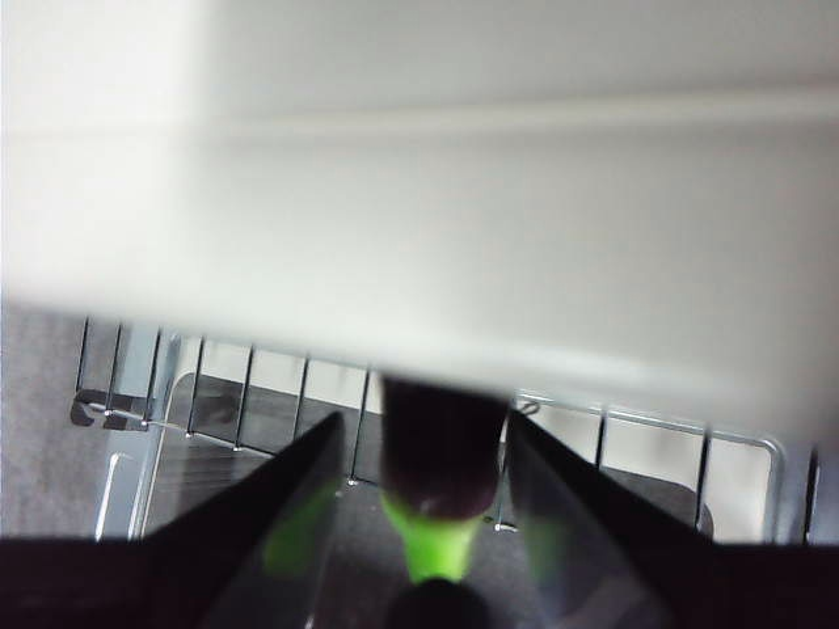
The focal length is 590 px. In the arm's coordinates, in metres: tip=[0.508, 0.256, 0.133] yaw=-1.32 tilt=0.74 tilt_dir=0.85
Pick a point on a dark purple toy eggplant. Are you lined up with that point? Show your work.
Dark purple toy eggplant: pixel (439, 452)
Spot straight below the gripper: (444, 427)
Gap right in the picture: about -0.001 m
Gap up in the picture: about -0.006 m
Picture right, in the arm's axes = (cos(yaw), sin(yaw)) = (cos(-1.32), sin(-1.32)) = (0.248, -0.969)
Picture up, in the arm's axes = (-sin(yaw), cos(yaw)) = (0.969, 0.248)
Move = gap right * picture right + gap up * picture up = -0.001 * (0.248, -0.969) + (-0.006) * (0.969, 0.248) = (-0.006, -0.001) m
Goal = tip + move = (0.508, 0.256) + (-0.006, -0.001) = (0.502, 0.255) m
Distance to move = sqrt((-0.006)^2 + (-0.001)^2) = 0.006 m
Lined up (within 0.02 m)? 0.006 < 0.02, so yes
